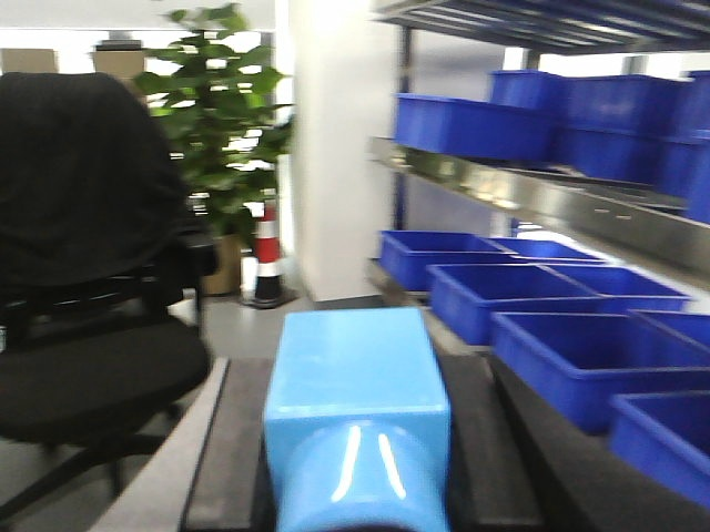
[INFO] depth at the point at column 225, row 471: 0.080 metres
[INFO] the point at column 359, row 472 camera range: 0.074 metres
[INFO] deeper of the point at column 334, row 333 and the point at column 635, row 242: The point at column 635, row 242
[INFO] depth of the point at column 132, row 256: 1.569 metres
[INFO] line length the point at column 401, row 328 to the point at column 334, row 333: 0.013 metres
